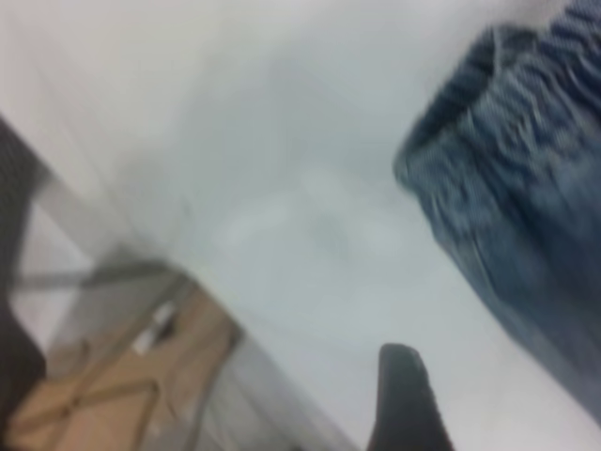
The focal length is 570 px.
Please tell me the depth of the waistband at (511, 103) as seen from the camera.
25.3 cm
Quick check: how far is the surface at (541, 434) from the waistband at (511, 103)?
17.6 cm
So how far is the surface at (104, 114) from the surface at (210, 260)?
13.1 cm
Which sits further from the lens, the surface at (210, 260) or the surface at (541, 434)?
The surface at (210, 260)
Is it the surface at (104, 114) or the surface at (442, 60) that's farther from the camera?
The surface at (104, 114)
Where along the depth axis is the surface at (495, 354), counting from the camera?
31.4 cm
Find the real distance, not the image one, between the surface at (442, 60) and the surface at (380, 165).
6.4 cm
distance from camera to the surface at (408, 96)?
30.8 cm
